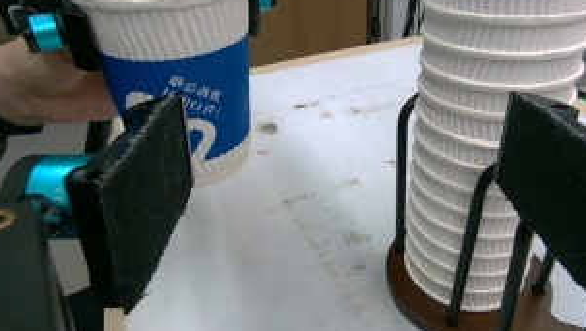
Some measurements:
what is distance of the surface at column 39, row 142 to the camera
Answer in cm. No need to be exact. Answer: 181 cm
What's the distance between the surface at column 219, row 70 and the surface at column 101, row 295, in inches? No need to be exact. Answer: 4 in
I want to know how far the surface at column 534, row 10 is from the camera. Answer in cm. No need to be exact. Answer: 16 cm
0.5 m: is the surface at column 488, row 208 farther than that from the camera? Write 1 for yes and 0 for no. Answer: 0
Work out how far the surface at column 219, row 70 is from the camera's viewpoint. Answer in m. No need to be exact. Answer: 0.17 m
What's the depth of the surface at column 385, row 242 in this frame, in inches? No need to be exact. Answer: 13 in
